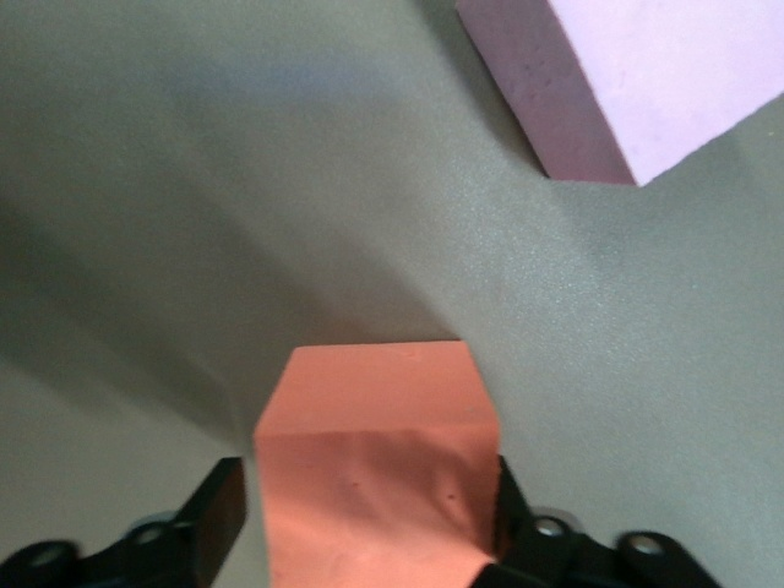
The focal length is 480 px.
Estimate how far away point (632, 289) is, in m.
0.170
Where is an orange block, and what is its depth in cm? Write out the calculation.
Pixel: (376, 435)
Opposite edges: (259, 464), (497, 464)
Size in the image = 497 - 259 = 238 px
True size ≈ 5.8 cm
Depth = focal length * true size / size in the image = 480 * 5.8 / 238 = 11.7 cm
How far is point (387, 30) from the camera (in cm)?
14.6
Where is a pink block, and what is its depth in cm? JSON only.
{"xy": [619, 86], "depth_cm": 9.8}
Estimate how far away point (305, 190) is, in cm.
15.7
